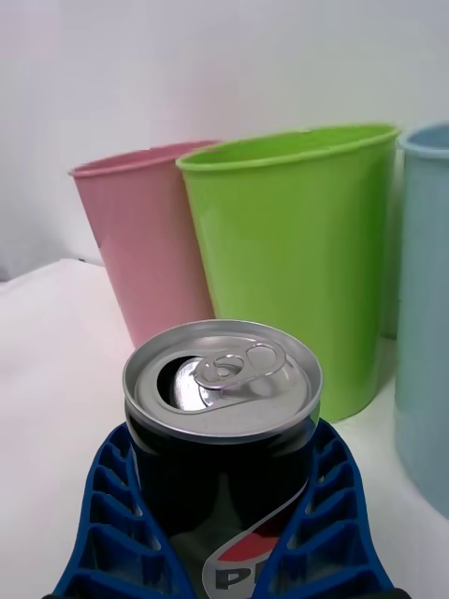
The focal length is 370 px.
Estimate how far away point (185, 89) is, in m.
0.430
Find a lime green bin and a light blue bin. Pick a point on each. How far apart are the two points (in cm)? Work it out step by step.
Lime green bin: pixel (306, 236), depth ~ 23.2 cm
Light blue bin: pixel (423, 333), depth ~ 19.8 cm
Gap in the image plane ~ 8.1 cm
Depth gap = 23.2 - 19.8 = 3.4 cm
Distance = sqrt(gap in the image plane**2 + depth gap**2) = sqrt(8.1**2 + 3.4**2) = 8.8 cm
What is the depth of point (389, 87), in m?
0.300
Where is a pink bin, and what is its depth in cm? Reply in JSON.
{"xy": [140, 219], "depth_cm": 33.8}
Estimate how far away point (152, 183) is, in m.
0.322
